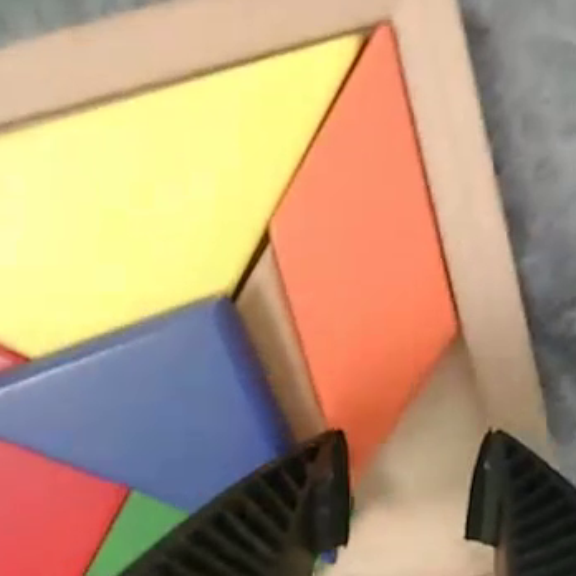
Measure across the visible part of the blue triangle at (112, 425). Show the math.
Real size ≈ 2.7 cm
Endpoints: (82, 343), (136, 491)
Apparent size = sqrt((136 - 82)^2 + (491 - 343)^2) = 158 px
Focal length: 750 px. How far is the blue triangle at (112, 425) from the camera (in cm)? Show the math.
Depth = focal length * real size / apparent size = 750 * 2.7 / 158 = 12.8 cm
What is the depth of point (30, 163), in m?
0.119
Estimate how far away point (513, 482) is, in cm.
11.3
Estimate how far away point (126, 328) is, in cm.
12.5
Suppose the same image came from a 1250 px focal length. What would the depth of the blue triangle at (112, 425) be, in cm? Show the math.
Depth = focal length * real size / apparent size = 1250 * 2.7 / 158 = 21.4 cm
